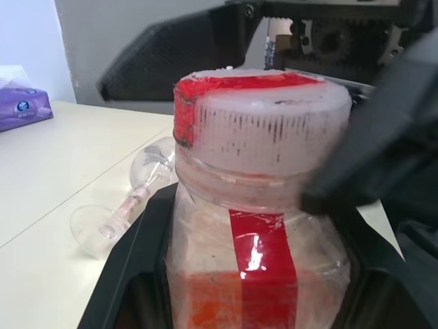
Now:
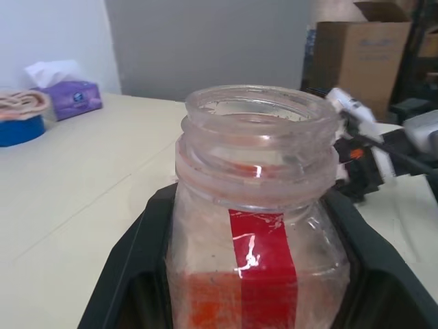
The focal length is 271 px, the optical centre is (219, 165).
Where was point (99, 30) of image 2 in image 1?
[49, 35]
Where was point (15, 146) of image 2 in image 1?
out of view
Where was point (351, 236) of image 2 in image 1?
on the gripper
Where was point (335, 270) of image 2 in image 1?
on the gripper
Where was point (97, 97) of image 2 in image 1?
[46, 106]
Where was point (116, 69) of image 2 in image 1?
[69, 77]
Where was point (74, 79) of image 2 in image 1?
[20, 87]
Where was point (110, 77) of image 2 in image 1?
[62, 84]
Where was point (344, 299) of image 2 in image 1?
on the gripper
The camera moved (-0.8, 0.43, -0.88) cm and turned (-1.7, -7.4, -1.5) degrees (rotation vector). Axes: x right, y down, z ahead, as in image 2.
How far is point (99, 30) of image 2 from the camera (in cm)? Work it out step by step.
Match in image 1: (49, 35)
Lens distortion: small
Corrected for the turn = (49, 35) rotated by (1.7, 7.4, 1.5) degrees = (96, 30)
Parallax in x = 96 − 99 = -3 px, too small to triangulate
Estimated depth ≈ 72.9 cm
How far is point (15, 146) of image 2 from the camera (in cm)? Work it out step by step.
Match in image 1: out of view, so can't triangulate
Estimated depth ≈ 46.8 cm
